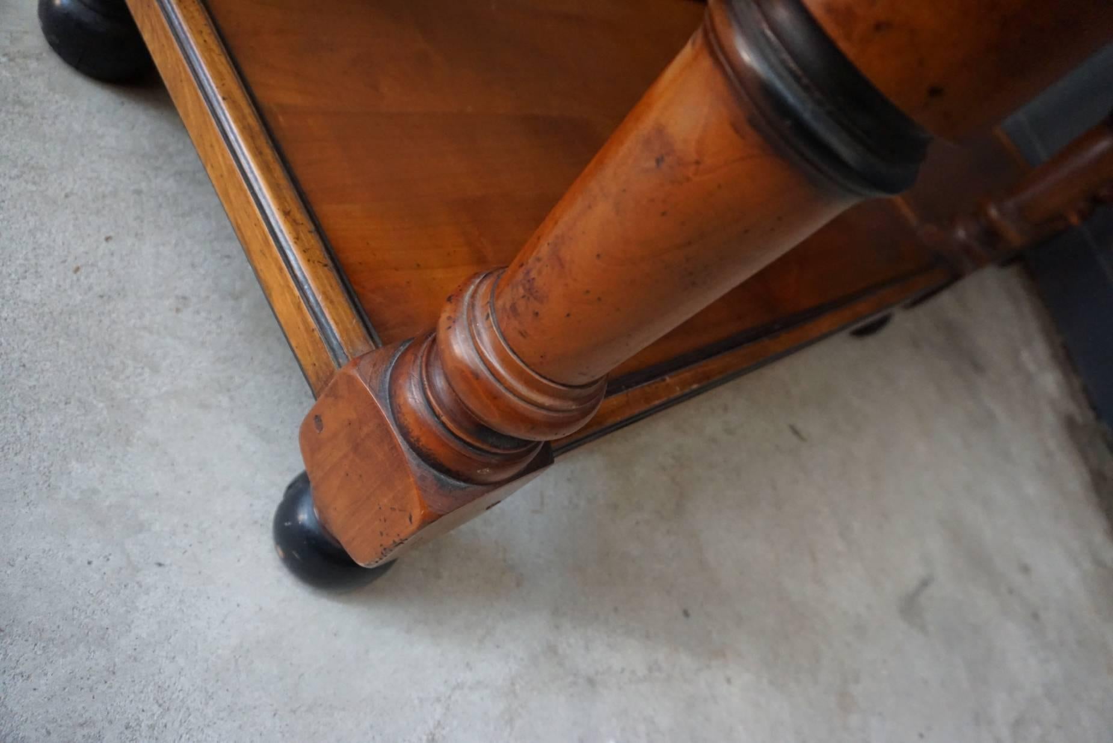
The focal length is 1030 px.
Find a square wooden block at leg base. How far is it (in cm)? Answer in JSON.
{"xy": [383, 470], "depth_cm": 48.1}
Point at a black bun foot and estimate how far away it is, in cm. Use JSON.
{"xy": [315, 544], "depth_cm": 56.1}
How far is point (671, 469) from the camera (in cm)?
77.2
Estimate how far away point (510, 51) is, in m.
0.668
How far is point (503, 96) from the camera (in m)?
0.650
